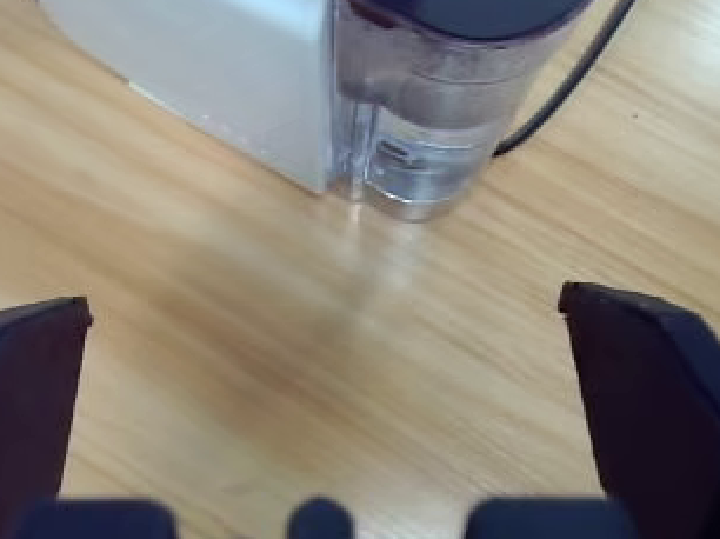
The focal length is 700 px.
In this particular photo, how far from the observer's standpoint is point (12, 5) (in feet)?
1.316

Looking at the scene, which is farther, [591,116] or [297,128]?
[591,116]

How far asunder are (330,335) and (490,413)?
0.296 ft

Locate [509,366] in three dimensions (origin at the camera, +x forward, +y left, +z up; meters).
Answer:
(0.360, -0.076, -0.050)

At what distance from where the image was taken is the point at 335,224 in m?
0.376

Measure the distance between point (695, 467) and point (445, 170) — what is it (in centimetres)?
25.1

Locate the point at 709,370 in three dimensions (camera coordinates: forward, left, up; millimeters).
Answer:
(89, -43, -13)

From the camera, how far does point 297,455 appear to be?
34.2cm

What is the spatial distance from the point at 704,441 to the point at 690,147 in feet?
1.155

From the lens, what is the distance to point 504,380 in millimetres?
358

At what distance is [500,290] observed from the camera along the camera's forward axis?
0.370 metres

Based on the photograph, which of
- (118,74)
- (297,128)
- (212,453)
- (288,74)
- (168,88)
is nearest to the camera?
(288,74)

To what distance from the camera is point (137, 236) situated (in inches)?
14.50

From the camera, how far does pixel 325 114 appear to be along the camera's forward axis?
0.294 meters

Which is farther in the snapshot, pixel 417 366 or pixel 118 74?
pixel 118 74

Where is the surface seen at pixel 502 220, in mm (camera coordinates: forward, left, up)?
(381, -75, 26)

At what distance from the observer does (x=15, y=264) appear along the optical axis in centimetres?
36.1

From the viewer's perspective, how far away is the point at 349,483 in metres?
0.339

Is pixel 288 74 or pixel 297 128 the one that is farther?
pixel 297 128

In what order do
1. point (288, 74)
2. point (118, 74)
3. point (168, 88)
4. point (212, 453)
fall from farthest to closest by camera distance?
point (118, 74) > point (168, 88) > point (212, 453) > point (288, 74)

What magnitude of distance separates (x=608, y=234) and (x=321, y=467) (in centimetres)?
19.4

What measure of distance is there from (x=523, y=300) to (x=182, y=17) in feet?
0.695

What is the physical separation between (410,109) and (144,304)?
0.579 feet
